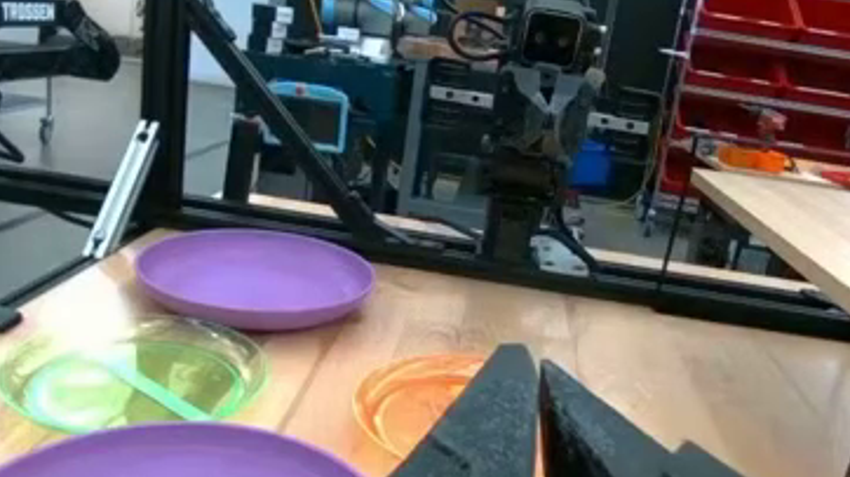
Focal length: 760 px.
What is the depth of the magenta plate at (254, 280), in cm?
60.2
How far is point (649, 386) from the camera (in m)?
0.571
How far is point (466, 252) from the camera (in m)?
0.770
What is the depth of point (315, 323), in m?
0.566
